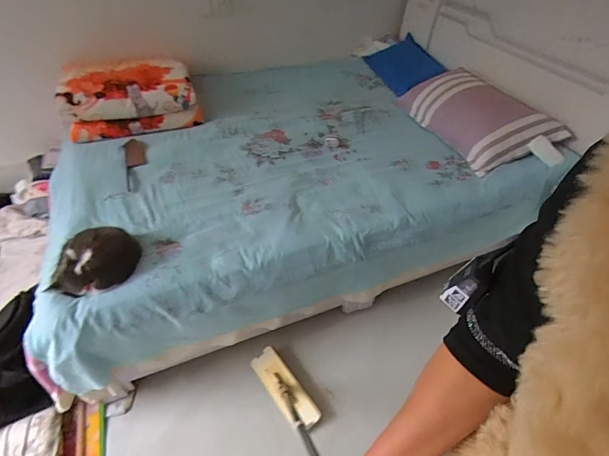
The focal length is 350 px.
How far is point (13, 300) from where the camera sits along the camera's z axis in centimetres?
120.9

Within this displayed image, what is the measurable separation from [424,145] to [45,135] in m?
1.977

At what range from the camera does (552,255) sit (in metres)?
0.199

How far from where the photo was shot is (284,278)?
3.727 ft

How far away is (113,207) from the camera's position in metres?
1.288

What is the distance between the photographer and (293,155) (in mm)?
1542

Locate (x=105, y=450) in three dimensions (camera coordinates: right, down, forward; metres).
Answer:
(-0.648, 0.726, 1.167)

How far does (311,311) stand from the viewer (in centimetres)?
134.0

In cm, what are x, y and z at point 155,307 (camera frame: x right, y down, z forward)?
(-42.8, 22.9, 102.9)

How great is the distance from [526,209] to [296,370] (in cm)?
107.7

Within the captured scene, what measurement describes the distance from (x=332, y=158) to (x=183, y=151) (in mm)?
647

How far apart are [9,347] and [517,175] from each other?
5.926 ft

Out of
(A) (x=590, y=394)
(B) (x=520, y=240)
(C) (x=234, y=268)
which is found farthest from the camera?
(C) (x=234, y=268)

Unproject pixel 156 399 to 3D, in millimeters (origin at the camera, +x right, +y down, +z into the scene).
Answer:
(-520, 605, 1253)

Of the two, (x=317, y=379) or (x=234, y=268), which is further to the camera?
(x=317, y=379)

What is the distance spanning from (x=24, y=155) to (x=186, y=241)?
57.30 inches

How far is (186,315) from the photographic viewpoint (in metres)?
1.062

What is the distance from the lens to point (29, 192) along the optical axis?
1815 millimetres

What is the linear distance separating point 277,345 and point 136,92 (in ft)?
4.027

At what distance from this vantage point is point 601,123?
1.324 meters

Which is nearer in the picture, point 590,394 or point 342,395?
point 590,394

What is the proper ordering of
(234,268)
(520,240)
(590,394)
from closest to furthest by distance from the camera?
(590,394), (520,240), (234,268)
